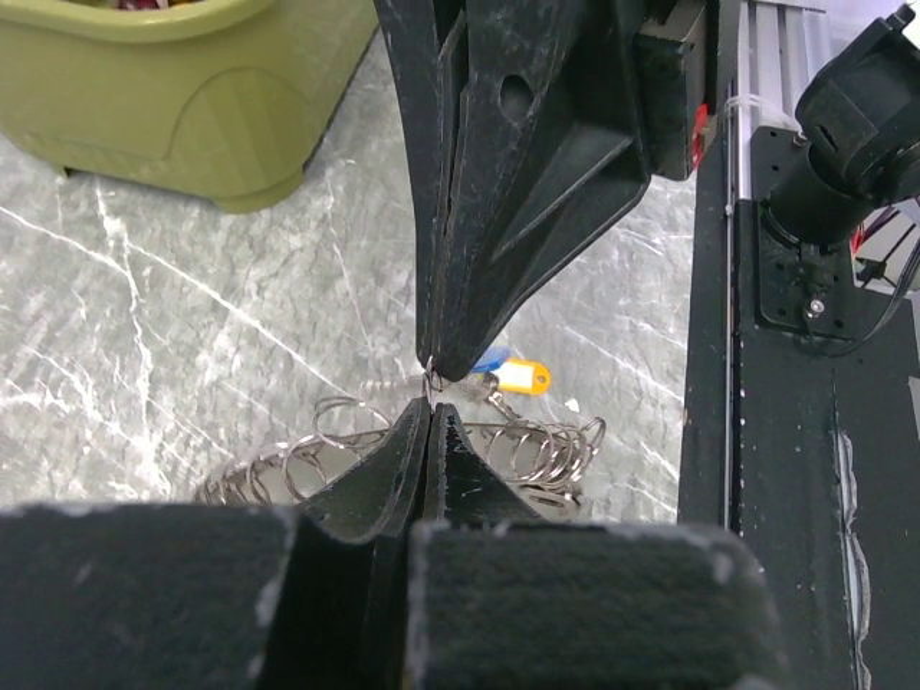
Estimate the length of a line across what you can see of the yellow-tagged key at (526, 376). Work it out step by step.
Physical size ~ 3.8 cm
Edge pixels: (493, 373), (550, 379)
Size in pixels = sqrt((550 - 493)**2 + (379 - 373)**2) = 57 px
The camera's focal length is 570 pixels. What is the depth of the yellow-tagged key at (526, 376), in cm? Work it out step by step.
Distance = focal length * physical size / size in pixels = 570 * 3.8 / 57 = 38.0 cm
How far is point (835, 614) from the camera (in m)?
0.314
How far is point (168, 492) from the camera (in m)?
0.334
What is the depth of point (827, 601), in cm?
31.7
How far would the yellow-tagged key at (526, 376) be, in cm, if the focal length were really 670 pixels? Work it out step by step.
Distance = focal length * physical size / size in pixels = 670 * 3.8 / 57 = 44.7 cm
